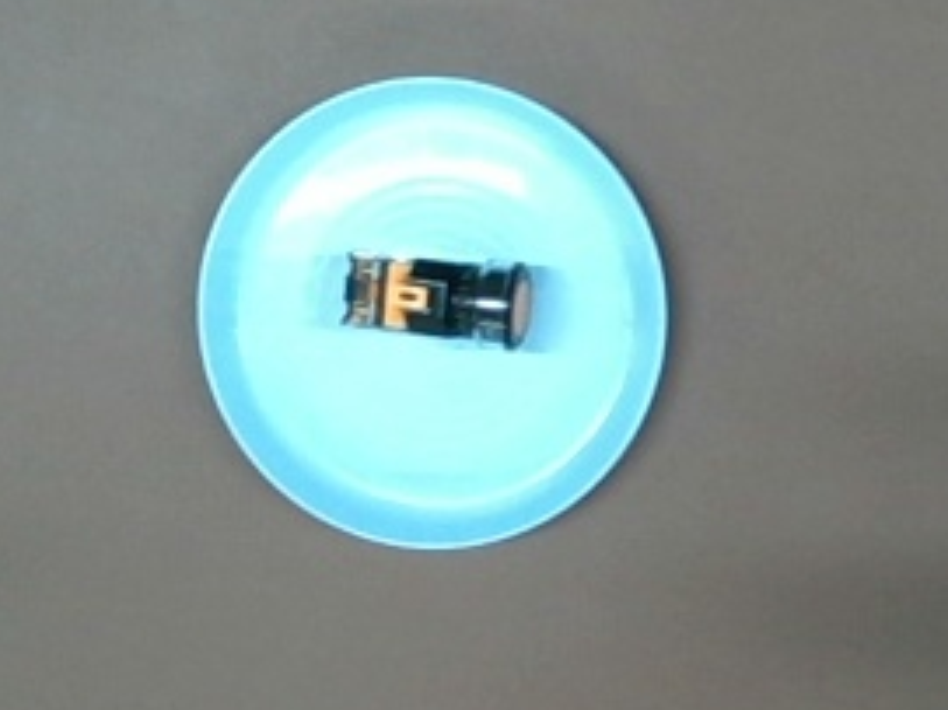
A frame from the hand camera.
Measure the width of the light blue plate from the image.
around 0.19 m
